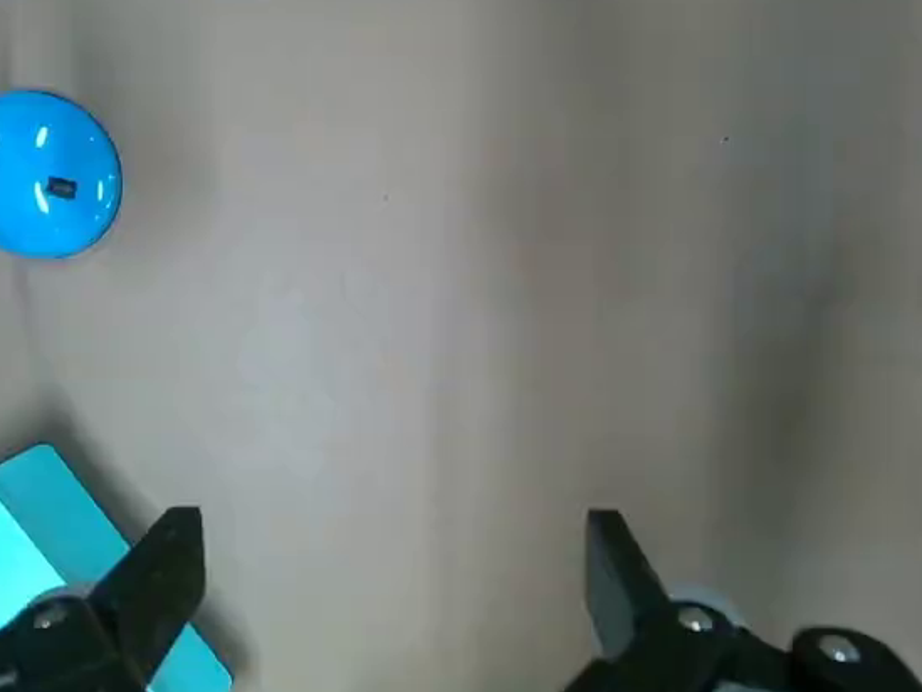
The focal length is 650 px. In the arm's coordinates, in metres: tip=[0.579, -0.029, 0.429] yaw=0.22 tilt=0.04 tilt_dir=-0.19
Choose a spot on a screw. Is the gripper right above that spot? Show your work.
Screw: at (835, 647)
Going straight down, the gripper lands at: (413, 295)
Error right in the picture ≈ 0.061 m
Error up in the picture ≈ 0.013 m, ignoring height (the point only appears below the landing spot because of the viewpoint)
Picture right, in the arm's axes = (cos(yaw), sin(yaw)) = (cos(0.22), sin(0.22)) = (0.976, 0.218)
Picture up, in the arm's axes = (-sin(yaw), cos(yaw)) = (-0.218, 0.976)
Move = error right * picture right + error up * picture up = 0.061 * (0.976, 0.218) + 0.013 * (-0.218, 0.976) = (0.057, 0.026) m
Goal = tip + move = (0.579, -0.029) + (0.057, 0.026) = (0.636, -0.003) m
Length of the move = sqrt(0.057^2 + 0.026^2) = 0.063 m
Lined up (within 0.02 m)? 0.063 >= 0.02, so no
